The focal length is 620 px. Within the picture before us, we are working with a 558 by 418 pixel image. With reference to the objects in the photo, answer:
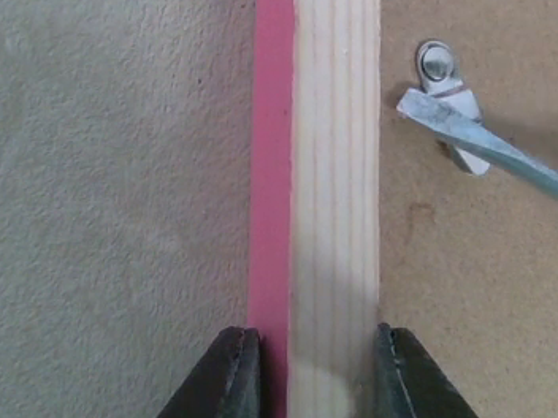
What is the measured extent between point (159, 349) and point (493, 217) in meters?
0.06

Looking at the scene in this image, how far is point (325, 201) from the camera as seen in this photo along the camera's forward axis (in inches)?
3.40

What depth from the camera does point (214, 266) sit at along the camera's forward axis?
0.333 feet

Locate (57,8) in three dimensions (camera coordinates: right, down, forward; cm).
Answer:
(-3.4, -3.0, 9.3)

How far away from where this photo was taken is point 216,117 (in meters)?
0.10

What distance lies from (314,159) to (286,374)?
0.095ft

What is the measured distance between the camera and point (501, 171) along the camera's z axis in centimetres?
10.7

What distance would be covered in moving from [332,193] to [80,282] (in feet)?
0.13

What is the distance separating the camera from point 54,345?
9.4 centimetres

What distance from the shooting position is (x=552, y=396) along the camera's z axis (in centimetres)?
11.1

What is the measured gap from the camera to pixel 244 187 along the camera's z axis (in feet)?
0.34

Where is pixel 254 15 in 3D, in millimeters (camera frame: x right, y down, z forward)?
(-4, -33, 103)

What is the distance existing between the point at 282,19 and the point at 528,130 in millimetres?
51

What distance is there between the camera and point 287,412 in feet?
0.28

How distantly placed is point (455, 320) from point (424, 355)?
0.083 ft

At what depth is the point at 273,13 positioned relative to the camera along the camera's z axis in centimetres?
9.3

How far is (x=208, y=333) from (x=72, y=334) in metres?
0.02

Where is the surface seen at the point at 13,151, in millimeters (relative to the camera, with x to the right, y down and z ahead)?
(-39, -9, 91)
